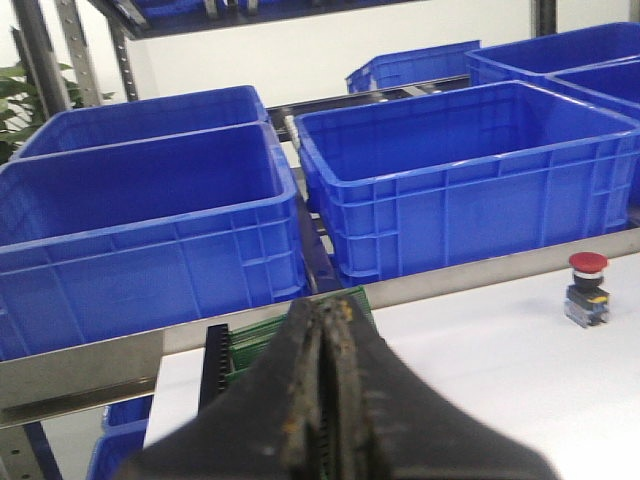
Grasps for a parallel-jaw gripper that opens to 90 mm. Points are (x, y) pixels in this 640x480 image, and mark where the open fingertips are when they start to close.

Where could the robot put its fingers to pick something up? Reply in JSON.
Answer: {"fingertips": [[557, 281], [618, 287]]}

